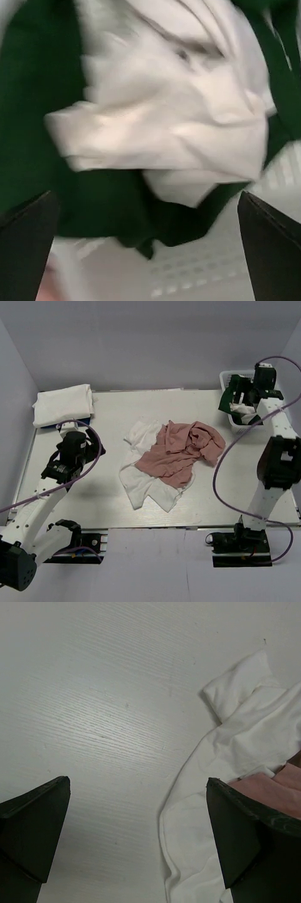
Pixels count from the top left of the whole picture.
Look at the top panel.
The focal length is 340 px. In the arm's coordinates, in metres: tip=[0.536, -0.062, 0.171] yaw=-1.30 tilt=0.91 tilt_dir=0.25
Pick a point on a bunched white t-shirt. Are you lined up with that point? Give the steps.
Bunched white t-shirt: pixel (170, 97)
Where the gripper would land if lowered vertically: (149, 187)
Gap right in the image ≈ 0.013 m
Gap up in the image ≈ 0.060 m
Image right, in the arm's axes = (cos(yaw), sin(yaw)) = (cos(-1.30), sin(-1.30)) = (0.267, -0.964)
Image up, in the arm's axes = (-sin(yaw), cos(yaw)) = (0.964, 0.267)
Move = gap right · image right + gap up · image up = 0.013 · (0.267, -0.964) + 0.060 · (0.964, 0.267) = (0.061, 0.003) m
Target = tip + move = (0.536, -0.062) + (0.061, 0.003) = (0.597, -0.059) m
Length of the move = √(0.061² + 0.003²) = 0.061 m
Lined up (within 0.02 m)? 0.061 ≥ 0.02, so no
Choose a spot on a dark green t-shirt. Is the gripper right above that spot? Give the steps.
Dark green t-shirt: pixel (33, 80)
Where the gripper would land if lowered vertically: (149, 187)
Gap right in the image ≈ -0.075 m
Gap up in the image ≈ 0.070 m
Image right, in the arm's axes = (cos(yaw), sin(yaw)) = (cos(-1.30), sin(-1.30)) = (0.267, -0.964)
Image up, in the arm's axes = (-sin(yaw), cos(yaw)) = (0.964, 0.267)
Move = gap right · image right + gap up · image up = -0.075 · (0.267, -0.964) + 0.070 · (0.964, 0.267) = (0.047, 0.091) m
Target = tip + move = (0.536, -0.062) + (0.047, 0.091) = (0.583, 0.029) m
Length of the move = √(0.047² + 0.091²) = 0.102 m
Lined up (within 0.02 m)? 0.102 ≥ 0.02, so no
